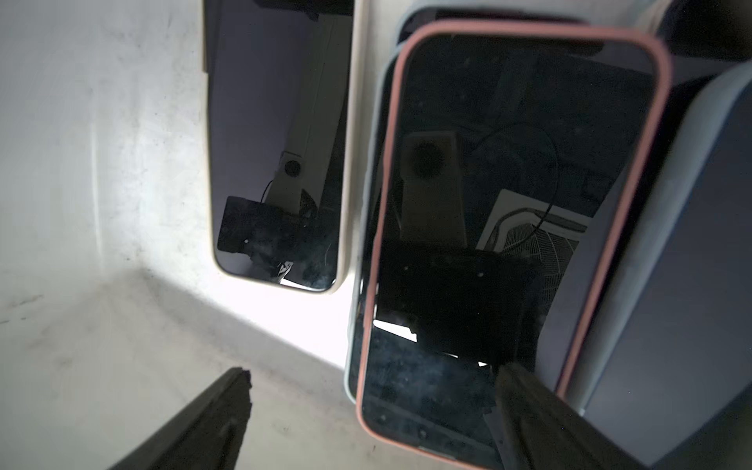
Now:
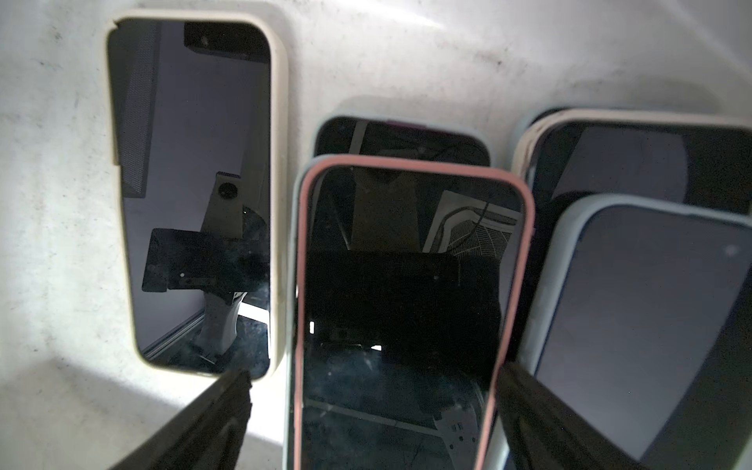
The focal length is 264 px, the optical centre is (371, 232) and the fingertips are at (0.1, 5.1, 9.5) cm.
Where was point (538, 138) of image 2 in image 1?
[671, 2]
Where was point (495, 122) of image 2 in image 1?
[602, 11]
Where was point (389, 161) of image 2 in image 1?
[492, 25]
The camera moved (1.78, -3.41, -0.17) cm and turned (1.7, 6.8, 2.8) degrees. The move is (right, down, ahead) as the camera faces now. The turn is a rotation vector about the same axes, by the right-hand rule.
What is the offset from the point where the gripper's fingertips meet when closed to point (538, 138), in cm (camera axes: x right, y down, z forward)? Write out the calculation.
Match in image 1: (671, 2)
Lens distortion: small
With the camera's turn undone = (671, 2) rotated by (-1.7, -6.8, -2.8) degrees = (592, 28)
Parallax in y = 28 - 138 = -110 px
Pixels from centre = 28 - 232 = -204 px
Depth = (focal length * move down - pixels from centre * move ahead) / parallax = (264 * (-3.41) - (-204) * (-0.17)) / (-110) = (-900.24 - 34.68) / (-110) = -934.92 / (-110) = 8.5 cm
Right of the camera ~ 5.4 cm
Down from the camera ~ -2.8 cm
Offset = (right, down, depth) - fingertips = (5.4, -2.8, 8.5) - (0.1, 5.1, 9.5) = (5.3, -7.9, -1.0) cm
Between the fingers? no
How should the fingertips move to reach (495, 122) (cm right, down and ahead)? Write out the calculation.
Match in image 1: (602, 11)
Lens distortion: small
With the camera's turn undone = (602, 11) rotated by (-1.7, -6.8, -2.8) degrees = (538, 33)
Parallax in y = 33 - 122 = -89 px
Pixels from centre = 33 - 232 = -199 px
Depth = (focal length * move down - pixels from centre * move ahead) / parallax = (264 * (-3.41) - (-199) * (-0.17)) / (-89) = (-900.24 - 33.83) / (-89) = -934.07 / (-89) = 10.5 cm
Right of the camera ~ 4.9 cm
Down from the camera ~ -4.1 cm
Offset = (right, down, depth) - fingertips = (4.9, -4.1, 10.5) - (0.1, 5.1, 9.5) = (4.8, -9.2, 1.0) cm
Between the fingers? no
